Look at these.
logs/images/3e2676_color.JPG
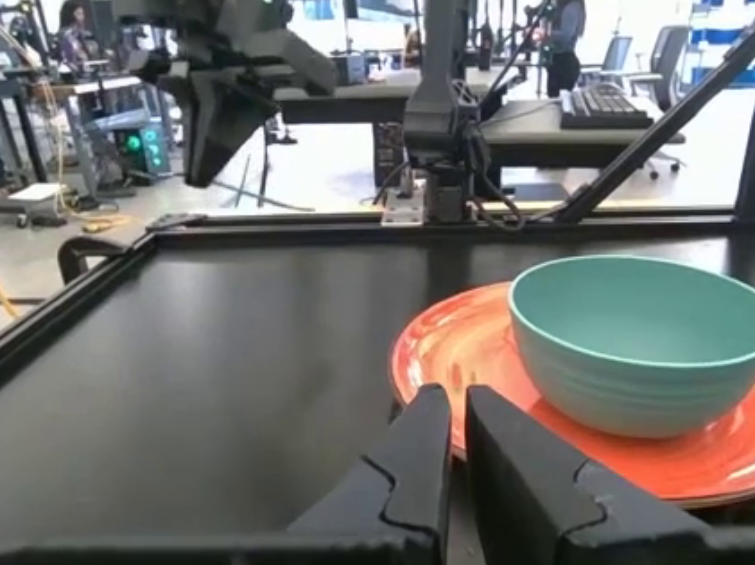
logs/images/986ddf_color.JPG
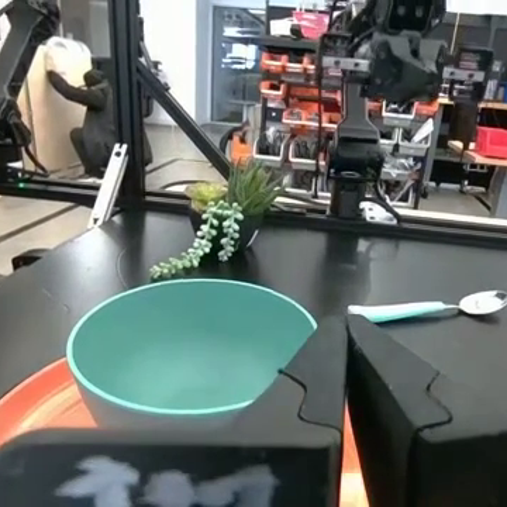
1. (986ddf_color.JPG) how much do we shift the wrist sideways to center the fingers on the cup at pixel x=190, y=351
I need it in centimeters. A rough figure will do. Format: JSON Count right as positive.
{"right_cm": -9}
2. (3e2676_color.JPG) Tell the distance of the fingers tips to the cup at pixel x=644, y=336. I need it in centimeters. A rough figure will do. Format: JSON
{"result_cm": 32}
